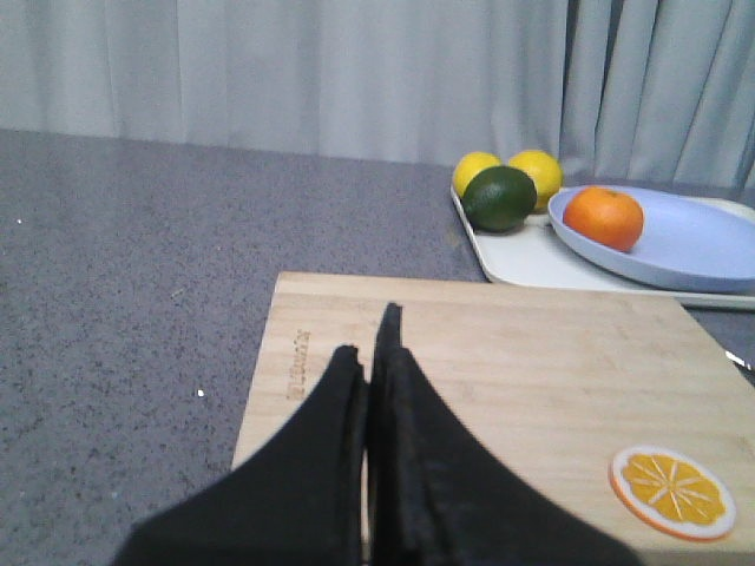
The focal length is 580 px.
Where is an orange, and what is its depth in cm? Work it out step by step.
Pixel: (604, 215)
Edge pixels: (571, 200), (641, 230)
Size in the image = √((641 - 571)² + (230 - 200)²) = 76 px
True size ≈ 7.1 cm
Depth = focal length · true size / size in the image = 580 · 7.1 / 76 = 54.2 cm
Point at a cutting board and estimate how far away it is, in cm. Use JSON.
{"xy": [562, 377], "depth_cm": 37.1}
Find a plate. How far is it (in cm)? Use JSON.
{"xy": [696, 248], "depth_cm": 63.3}
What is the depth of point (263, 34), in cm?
74.4
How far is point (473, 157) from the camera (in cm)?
68.0
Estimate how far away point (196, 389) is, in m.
0.355
